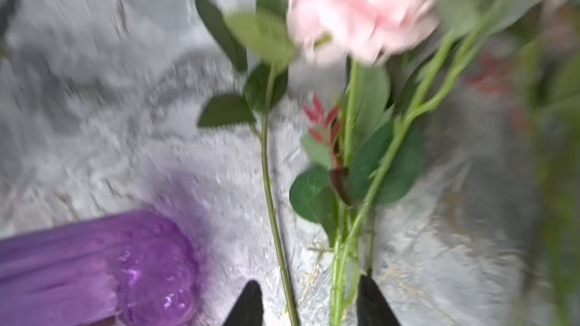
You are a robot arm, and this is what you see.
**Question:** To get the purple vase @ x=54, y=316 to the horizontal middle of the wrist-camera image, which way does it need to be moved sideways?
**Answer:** right

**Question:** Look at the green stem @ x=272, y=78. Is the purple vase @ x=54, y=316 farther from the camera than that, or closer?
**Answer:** closer

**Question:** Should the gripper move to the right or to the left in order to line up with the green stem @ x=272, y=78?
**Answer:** left

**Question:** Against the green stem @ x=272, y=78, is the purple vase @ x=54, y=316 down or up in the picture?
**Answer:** down

